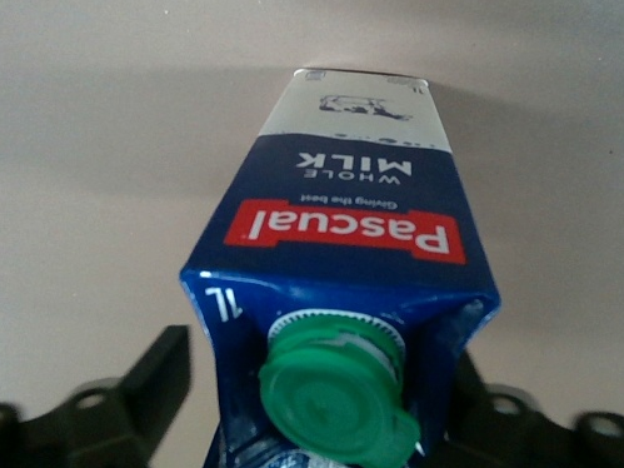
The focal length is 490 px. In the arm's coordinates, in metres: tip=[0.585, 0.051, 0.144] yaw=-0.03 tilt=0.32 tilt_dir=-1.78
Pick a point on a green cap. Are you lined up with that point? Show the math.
Green cap: pixel (337, 391)
Where the gripper would land: (339, 180)
Error right in the picture ≈ 0.013 m
Error up in the picture ≈ 0.041 m, ignoring height (the point only appears below the landing spot because of the viewpoint)
Picture right, in the arm's axes = (cos(yaw), sin(yaw)) = (cos(-0.03), sin(-0.03)) = (1.000, -0.030)
Picture up, in the arm's axes = (-sin(yaw), cos(yaw)) = (0.030, 1.000)
Move = error right × picture right + error up × picture up = 0.013 × (1.000, -0.030) + 0.041 × (0.030, 1.000) = (0.014, 0.041) m
Target = tip + move = (0.585, 0.051) + (0.014, 0.041) = (0.599, 0.092) m
Length of the move = √(0.014² + 0.041²) = 0.043 m
Lined up (within 0.02 m)? 0.043 ≥ 0.02, so no
